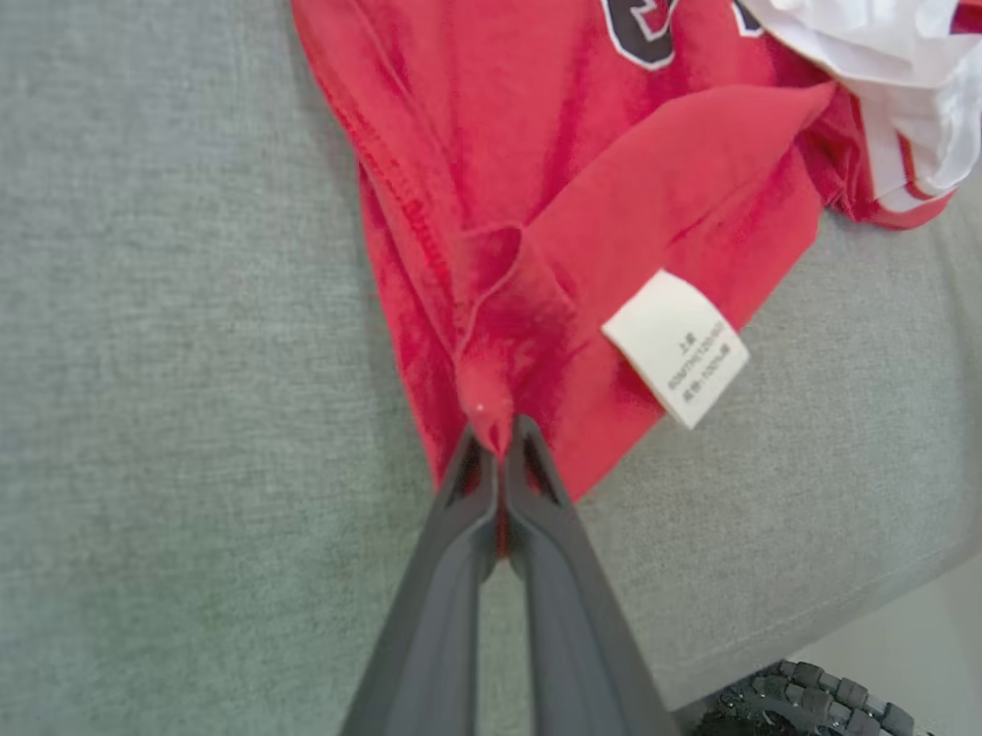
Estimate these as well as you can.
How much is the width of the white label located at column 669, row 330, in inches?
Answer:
1.4 in
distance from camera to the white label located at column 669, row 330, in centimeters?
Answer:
13.6 cm
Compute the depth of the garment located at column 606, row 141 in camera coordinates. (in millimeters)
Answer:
151 mm
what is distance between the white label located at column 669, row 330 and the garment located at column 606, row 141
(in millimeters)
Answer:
60 mm
